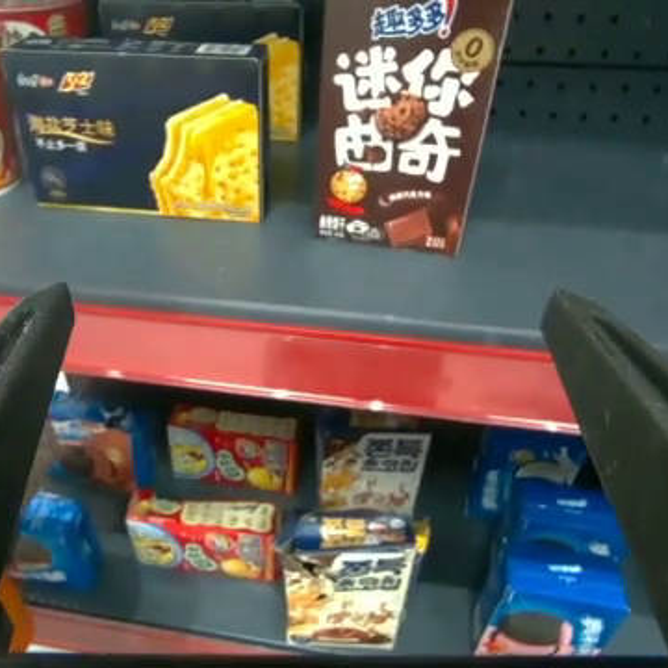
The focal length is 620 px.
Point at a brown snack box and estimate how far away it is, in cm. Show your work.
Pixel: (411, 52)
Opposite edges: (320, 106), (486, 128)
Size in the image = sqrt((486 - 320)^2 + (128 - 106)^2) = 167 px
Real size: about 8.6 cm
Distance = focal length * real size / size in the image = 620 * 8.6 / 167 = 31.9 cm
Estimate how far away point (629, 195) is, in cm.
43.3
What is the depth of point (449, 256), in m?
0.365
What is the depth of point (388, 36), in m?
0.298
